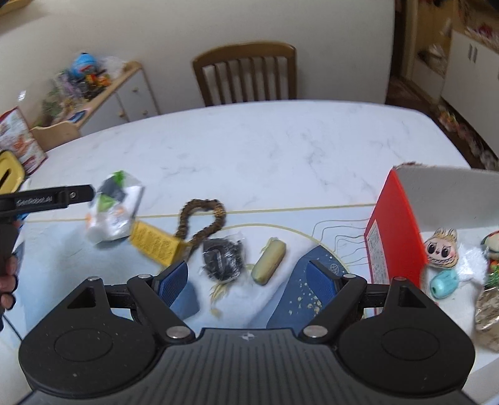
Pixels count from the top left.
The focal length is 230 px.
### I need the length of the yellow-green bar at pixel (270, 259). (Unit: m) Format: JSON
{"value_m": 0.051}

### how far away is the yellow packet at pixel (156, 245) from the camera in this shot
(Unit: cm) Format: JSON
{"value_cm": 24.9}

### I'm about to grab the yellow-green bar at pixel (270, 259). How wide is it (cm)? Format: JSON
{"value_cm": 2.1}

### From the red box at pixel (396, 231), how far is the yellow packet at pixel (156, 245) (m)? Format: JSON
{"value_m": 0.244}

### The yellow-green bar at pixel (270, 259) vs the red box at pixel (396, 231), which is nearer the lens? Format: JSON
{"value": "red box"}

